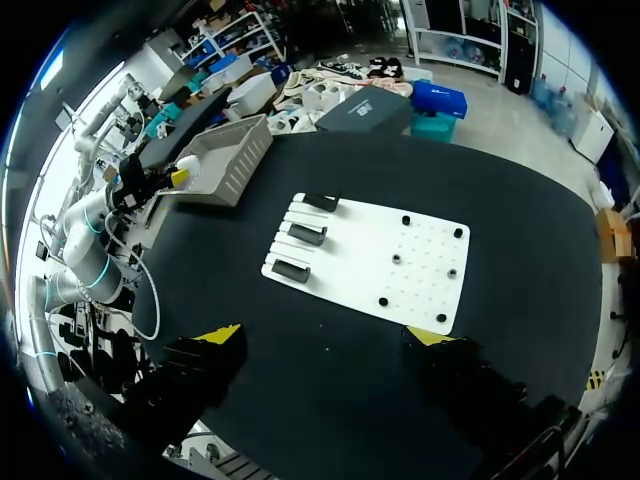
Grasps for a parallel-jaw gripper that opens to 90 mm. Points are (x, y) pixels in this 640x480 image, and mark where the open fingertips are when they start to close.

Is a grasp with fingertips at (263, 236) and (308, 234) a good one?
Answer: No

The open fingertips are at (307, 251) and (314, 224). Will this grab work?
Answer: Yes

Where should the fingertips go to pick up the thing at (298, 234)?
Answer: [[306, 250], [316, 226]]

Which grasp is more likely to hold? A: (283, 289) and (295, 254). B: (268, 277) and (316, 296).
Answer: A

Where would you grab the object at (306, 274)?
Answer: [[290, 287], [300, 260]]

